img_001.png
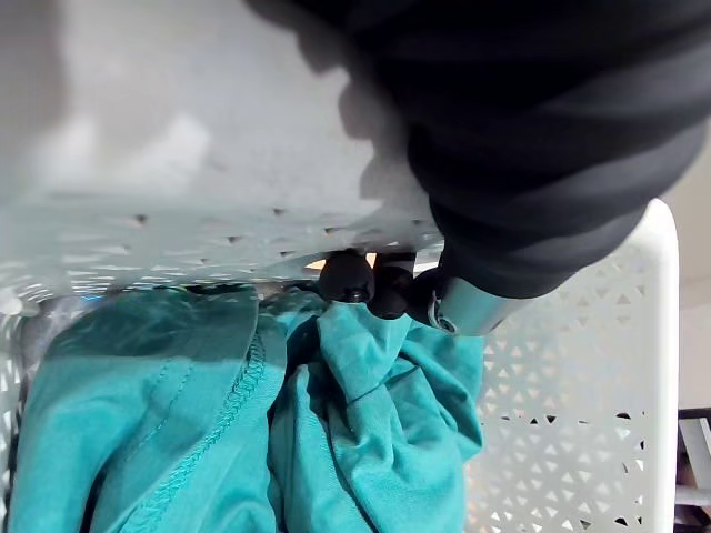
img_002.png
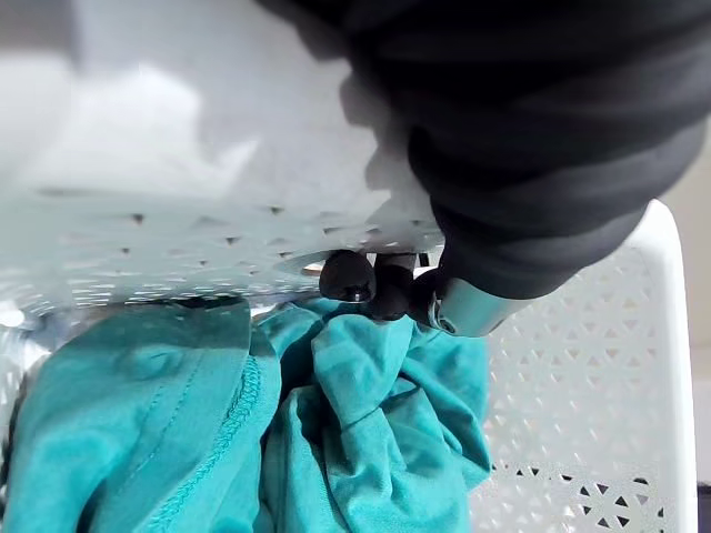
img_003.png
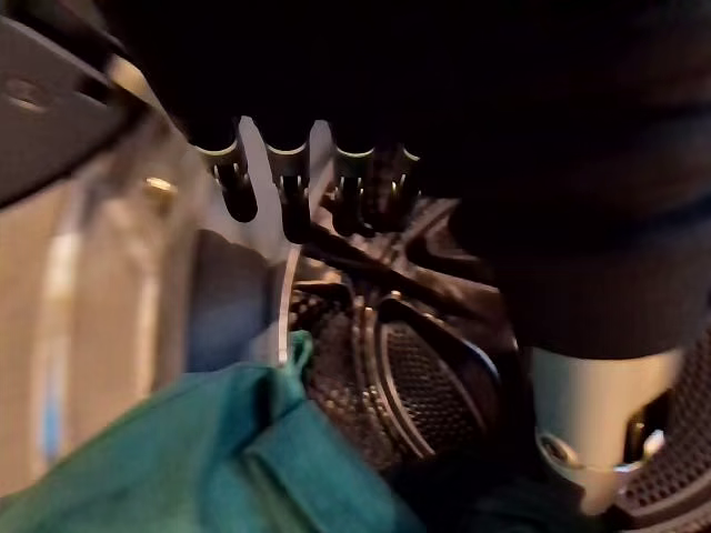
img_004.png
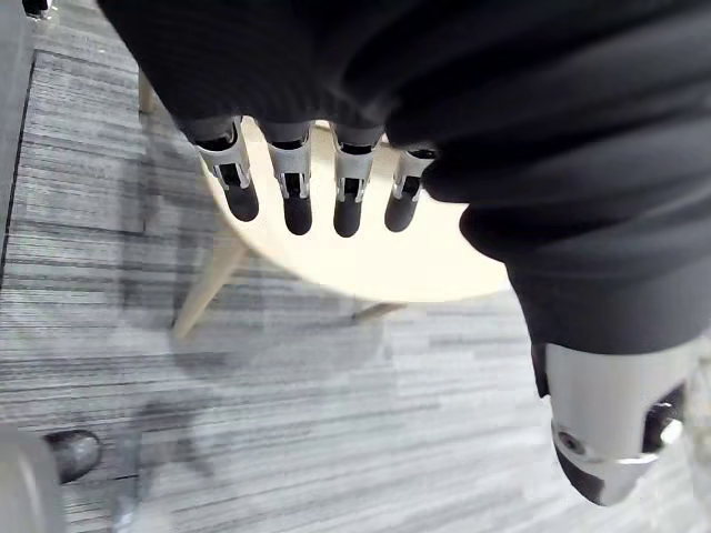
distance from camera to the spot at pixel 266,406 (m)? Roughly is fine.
About 0.63 m
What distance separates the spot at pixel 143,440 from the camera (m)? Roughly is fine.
About 0.54 m
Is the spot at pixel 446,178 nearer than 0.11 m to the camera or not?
Yes
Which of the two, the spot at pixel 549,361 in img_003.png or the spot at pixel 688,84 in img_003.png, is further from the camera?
The spot at pixel 549,361 in img_003.png
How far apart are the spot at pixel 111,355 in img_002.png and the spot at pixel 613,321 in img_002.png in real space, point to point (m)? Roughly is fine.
About 0.23 m
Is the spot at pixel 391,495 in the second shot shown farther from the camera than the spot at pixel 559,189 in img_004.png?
Yes
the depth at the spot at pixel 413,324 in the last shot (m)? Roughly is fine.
About 0.80 m
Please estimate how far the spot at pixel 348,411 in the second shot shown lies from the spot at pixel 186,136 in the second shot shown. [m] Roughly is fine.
About 0.11 m
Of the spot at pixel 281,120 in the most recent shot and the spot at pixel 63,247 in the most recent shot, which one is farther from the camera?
The spot at pixel 63,247 in the most recent shot
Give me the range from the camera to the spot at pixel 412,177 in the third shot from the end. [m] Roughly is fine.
About 0.07 m
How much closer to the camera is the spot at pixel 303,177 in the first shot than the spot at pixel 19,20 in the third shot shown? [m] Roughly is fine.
0.05 m
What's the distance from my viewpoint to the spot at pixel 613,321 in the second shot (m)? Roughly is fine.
About 0.18 m
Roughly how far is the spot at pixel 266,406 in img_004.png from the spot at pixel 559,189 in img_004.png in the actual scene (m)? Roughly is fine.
About 0.67 m
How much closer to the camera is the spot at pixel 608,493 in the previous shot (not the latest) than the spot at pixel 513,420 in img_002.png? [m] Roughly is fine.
0.06 m
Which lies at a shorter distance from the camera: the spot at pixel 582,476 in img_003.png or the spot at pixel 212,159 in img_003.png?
The spot at pixel 212,159 in img_003.png
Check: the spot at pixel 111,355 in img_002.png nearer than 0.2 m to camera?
Yes
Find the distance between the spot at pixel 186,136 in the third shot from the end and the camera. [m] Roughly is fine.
About 0.05 m
